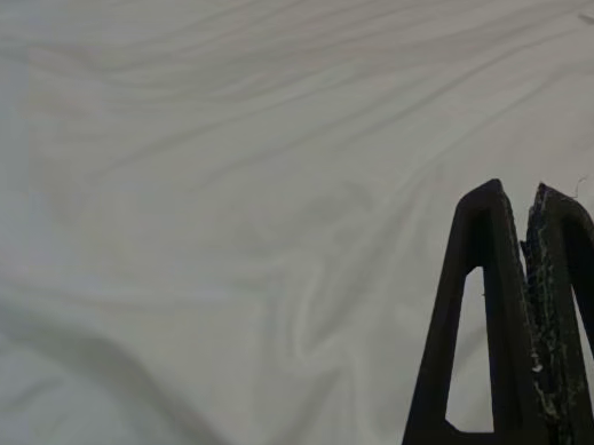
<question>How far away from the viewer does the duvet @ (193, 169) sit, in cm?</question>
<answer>I'd estimate 45.1 cm.</answer>
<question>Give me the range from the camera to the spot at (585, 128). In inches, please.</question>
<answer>The camera is 16.0 in from the spot at (585, 128).</answer>
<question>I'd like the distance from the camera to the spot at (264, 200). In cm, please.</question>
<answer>Its depth is about 42.3 cm.</answer>
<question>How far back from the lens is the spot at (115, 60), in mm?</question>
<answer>Approximately 578 mm.</answer>
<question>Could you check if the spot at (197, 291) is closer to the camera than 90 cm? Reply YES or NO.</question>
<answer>YES.</answer>
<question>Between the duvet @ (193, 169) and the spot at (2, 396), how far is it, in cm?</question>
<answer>About 15.4 cm, straight-line.</answer>
